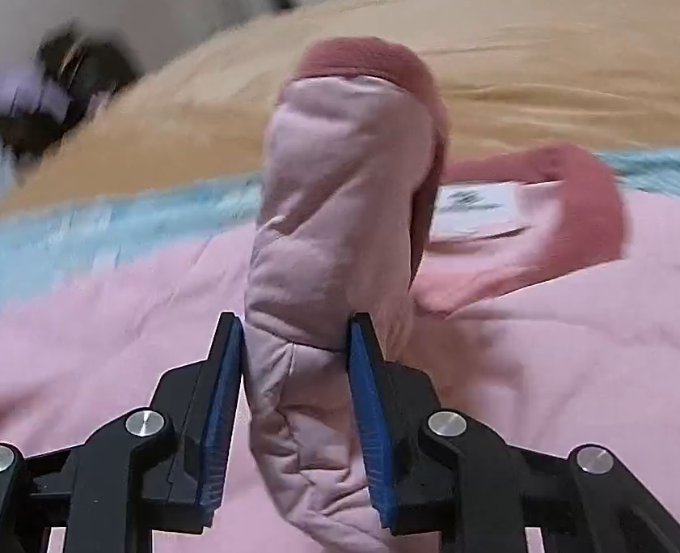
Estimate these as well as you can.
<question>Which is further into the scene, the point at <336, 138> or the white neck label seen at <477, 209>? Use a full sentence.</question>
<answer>Of the point at <336, 138> and the white neck label seen at <477, 209>, the more remote from the camera is the white neck label seen at <477, 209>.</answer>
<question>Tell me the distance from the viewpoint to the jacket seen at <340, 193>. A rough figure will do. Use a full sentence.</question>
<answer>The range from the camera to the jacket seen at <340, 193> is 116 mm.</answer>
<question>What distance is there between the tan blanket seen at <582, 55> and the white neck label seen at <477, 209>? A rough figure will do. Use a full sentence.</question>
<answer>A string stretched from the tan blanket seen at <582, 55> to the white neck label seen at <477, 209> would measure 444 mm.</answer>
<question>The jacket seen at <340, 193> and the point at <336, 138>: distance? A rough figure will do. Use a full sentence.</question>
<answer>A straight line from the jacket seen at <340, 193> to the point at <336, 138> would be 13 mm long.</answer>
